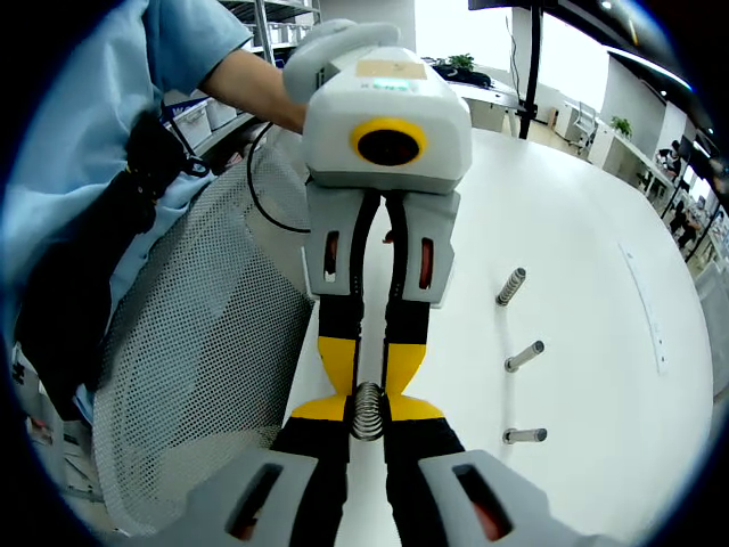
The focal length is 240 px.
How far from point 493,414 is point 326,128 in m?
0.253

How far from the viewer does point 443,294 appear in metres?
0.120

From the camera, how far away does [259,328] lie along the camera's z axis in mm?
238

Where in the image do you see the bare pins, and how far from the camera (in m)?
(524, 357), 0.178 m

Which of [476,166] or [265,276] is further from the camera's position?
[476,166]

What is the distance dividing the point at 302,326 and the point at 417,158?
25.3 cm

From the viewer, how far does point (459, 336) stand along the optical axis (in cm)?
23.5

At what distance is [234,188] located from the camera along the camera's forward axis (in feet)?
0.715

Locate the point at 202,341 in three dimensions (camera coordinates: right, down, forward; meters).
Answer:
(-0.155, 0.055, 0.181)

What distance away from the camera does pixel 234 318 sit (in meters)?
0.214

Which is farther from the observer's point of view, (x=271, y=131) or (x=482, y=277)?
(x=271, y=131)

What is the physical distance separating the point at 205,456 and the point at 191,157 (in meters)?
0.302

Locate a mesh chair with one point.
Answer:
(195, 377)

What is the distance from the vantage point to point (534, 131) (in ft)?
8.274

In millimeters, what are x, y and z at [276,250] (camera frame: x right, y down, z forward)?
(-110, -39, 270)

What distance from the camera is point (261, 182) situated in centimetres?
24.2

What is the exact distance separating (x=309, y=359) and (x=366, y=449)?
4.21 inches

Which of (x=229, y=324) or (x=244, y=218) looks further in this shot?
(x=244, y=218)

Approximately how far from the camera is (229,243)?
0.719 feet
